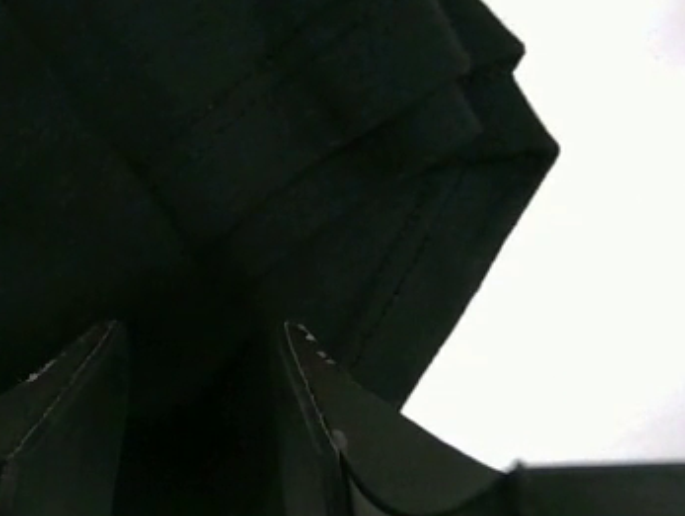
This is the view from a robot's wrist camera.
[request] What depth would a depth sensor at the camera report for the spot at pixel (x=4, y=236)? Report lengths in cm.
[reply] 14 centimeters
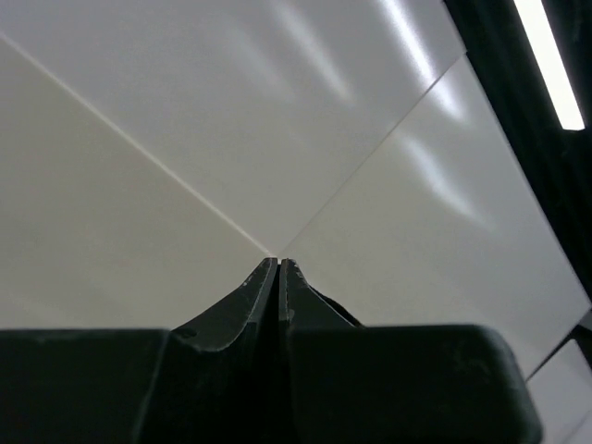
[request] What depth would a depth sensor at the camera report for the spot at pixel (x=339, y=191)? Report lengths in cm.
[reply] 64 centimeters
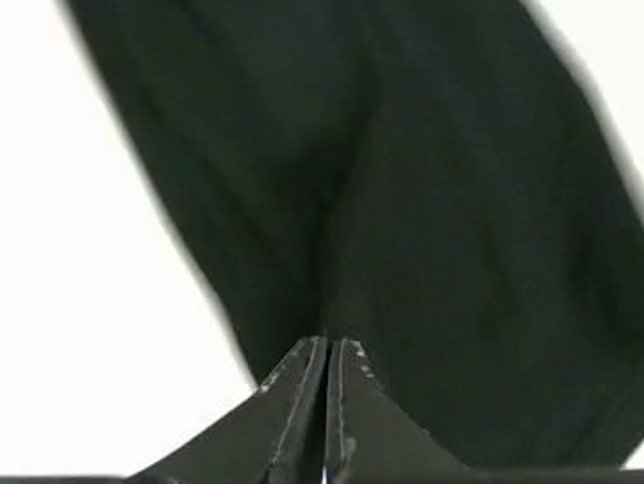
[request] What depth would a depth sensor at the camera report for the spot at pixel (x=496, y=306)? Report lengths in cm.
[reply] 25 centimeters
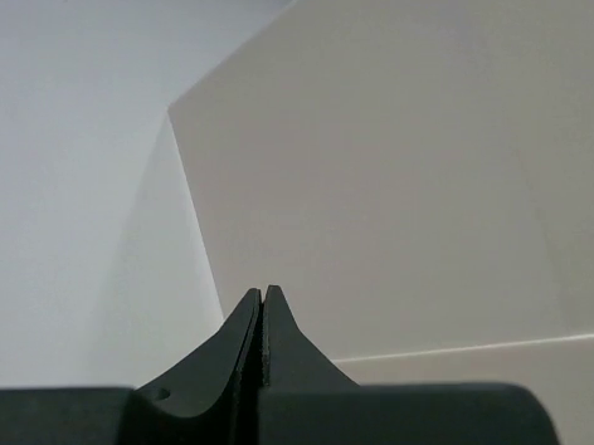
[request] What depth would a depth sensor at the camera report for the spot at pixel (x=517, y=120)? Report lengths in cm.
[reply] 50 centimeters
